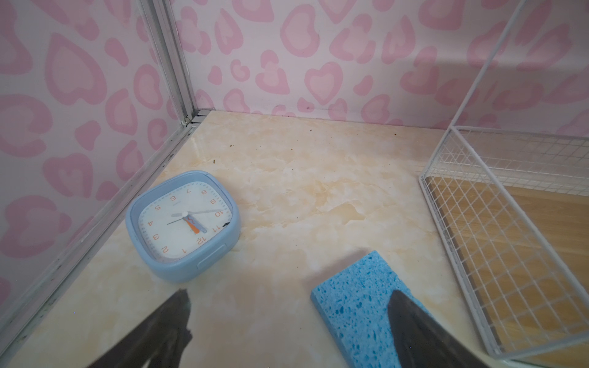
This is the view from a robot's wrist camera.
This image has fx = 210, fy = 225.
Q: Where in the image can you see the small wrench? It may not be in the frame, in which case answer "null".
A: null
